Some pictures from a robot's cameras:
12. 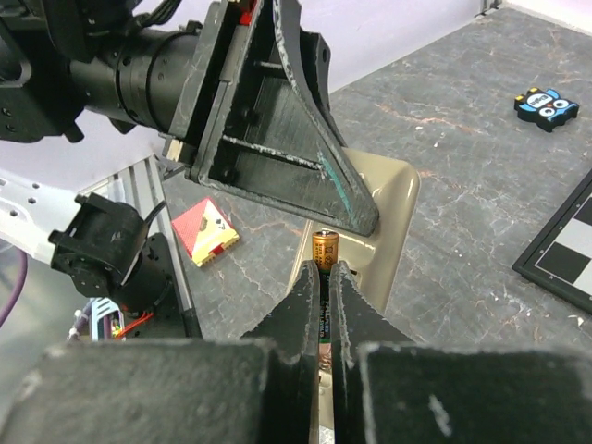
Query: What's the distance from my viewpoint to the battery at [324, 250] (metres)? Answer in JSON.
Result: {"value_m": 0.140}
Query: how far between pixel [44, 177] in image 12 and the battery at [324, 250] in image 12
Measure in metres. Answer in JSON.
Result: {"value_m": 0.705}
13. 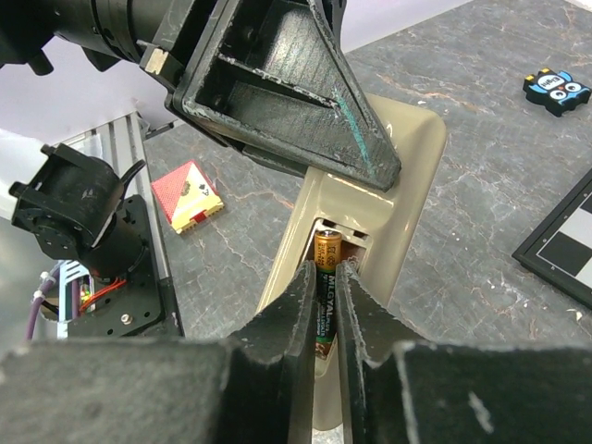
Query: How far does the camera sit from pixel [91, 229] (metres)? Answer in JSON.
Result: {"value_m": 0.377}
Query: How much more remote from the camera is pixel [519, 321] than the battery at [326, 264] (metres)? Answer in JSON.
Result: {"value_m": 0.189}
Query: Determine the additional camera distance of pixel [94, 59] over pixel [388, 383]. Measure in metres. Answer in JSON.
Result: {"value_m": 0.190}
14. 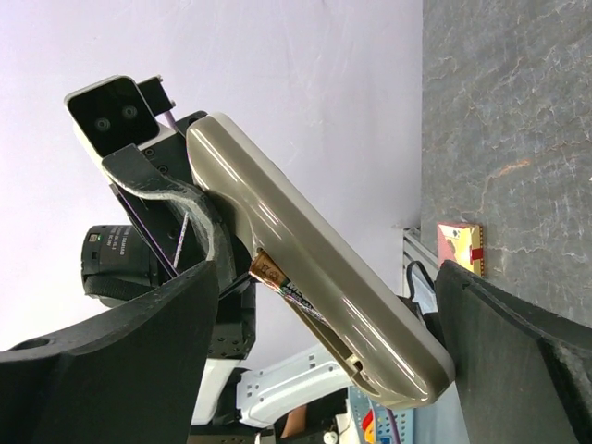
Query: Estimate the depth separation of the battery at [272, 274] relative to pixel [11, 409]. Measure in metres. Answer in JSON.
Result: {"value_m": 0.087}
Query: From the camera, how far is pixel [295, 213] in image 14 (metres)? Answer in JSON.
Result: {"value_m": 0.137}
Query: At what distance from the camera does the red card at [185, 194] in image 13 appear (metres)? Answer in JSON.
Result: {"value_m": 0.507}
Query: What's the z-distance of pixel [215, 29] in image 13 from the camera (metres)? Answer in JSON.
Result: {"value_m": 0.151}
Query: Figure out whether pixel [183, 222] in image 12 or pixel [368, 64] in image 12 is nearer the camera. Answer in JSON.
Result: {"value": "pixel [183, 222] in image 12"}
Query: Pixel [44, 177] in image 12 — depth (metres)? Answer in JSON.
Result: {"value_m": 0.697}
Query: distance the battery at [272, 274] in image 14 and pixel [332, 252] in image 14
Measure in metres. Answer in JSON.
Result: {"value_m": 0.027}
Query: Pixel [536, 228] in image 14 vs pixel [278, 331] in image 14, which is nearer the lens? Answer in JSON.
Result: {"value": "pixel [536, 228] in image 14"}
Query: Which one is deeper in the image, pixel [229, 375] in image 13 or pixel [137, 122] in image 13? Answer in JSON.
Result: {"value": "pixel [137, 122] in image 13"}
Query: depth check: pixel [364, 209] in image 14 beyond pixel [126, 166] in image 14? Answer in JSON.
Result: {"value": true}
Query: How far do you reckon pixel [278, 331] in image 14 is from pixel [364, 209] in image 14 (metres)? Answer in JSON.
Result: {"value_m": 0.292}
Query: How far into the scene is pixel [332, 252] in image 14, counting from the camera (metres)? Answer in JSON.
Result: {"value_m": 0.132}
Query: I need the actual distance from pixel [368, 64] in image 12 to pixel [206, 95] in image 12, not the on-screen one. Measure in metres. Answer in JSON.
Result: {"value_m": 0.607}
